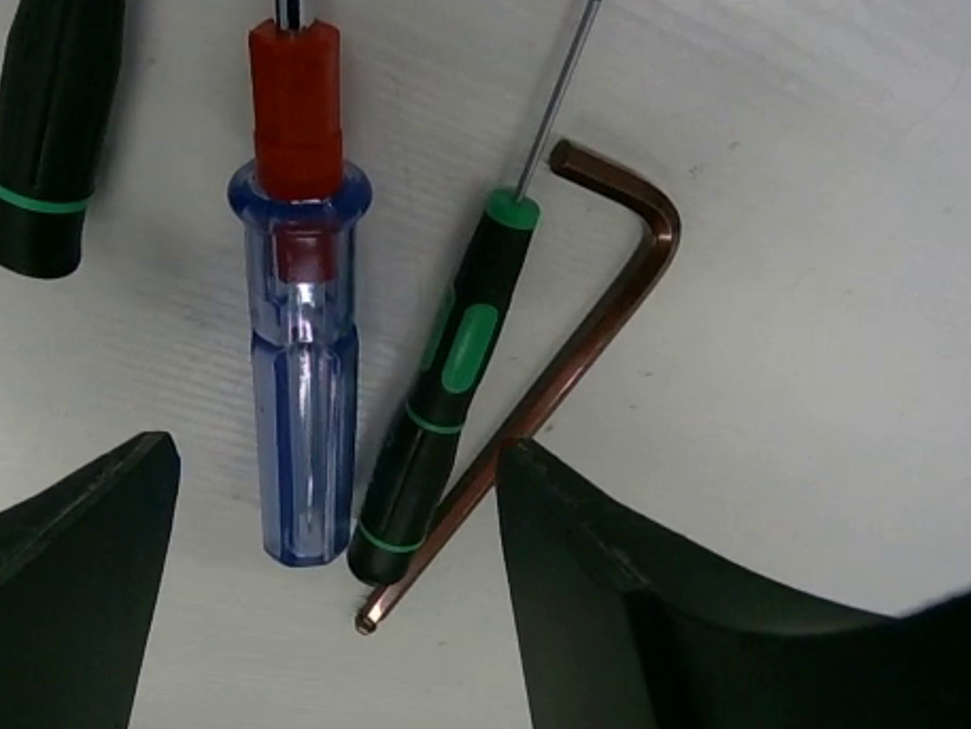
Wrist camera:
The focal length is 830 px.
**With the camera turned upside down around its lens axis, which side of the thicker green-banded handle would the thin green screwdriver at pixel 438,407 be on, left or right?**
left

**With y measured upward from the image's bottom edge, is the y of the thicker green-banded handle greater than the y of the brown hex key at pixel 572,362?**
yes

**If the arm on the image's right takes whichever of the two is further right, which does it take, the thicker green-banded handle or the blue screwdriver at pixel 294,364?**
the blue screwdriver

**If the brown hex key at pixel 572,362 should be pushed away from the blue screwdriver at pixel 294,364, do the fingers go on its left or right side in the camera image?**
left

